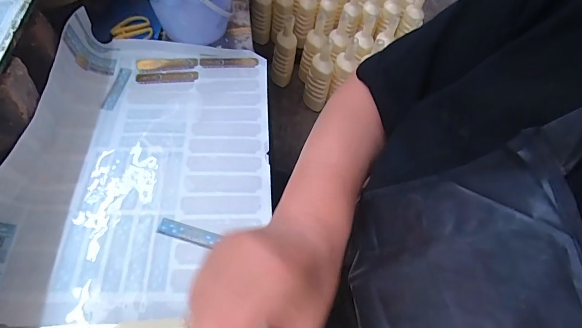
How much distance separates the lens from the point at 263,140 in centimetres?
48.0

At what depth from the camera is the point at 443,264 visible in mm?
225

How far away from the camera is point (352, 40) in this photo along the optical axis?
3.681ft

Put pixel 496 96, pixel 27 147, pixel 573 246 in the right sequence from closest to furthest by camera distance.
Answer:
pixel 573 246 < pixel 496 96 < pixel 27 147

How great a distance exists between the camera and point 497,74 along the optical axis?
0.219 metres

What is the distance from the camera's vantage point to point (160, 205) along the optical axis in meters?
0.412

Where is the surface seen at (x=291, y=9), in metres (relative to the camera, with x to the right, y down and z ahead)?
(-0.002, -0.597, 1.348)

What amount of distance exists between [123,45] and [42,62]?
145mm

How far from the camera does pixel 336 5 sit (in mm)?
1365

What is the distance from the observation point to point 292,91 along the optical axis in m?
1.323

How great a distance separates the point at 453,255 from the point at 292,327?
10.7cm

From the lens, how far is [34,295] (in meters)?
0.345

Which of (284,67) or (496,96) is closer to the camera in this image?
(496,96)

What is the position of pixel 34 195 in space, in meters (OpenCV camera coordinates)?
(-0.296, 0.036, 0.392)

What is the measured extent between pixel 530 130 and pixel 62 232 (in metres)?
0.437

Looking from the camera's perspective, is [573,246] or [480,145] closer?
[573,246]

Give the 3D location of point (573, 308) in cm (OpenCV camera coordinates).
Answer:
(13.8, 7.0, 18.2)

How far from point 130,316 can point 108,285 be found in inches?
1.63

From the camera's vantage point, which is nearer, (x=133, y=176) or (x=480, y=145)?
(x=480, y=145)

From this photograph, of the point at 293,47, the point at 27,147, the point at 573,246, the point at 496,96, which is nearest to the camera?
the point at 573,246

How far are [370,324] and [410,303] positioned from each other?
0.126ft

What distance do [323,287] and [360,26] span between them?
4.598ft

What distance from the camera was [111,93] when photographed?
1.645 feet
